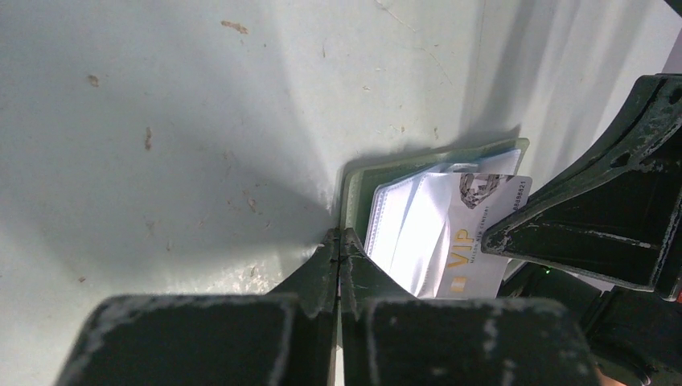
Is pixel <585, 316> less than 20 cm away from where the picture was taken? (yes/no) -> No.
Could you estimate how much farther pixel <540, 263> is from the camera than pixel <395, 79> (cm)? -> 5.6
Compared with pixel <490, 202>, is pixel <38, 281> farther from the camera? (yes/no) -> No.
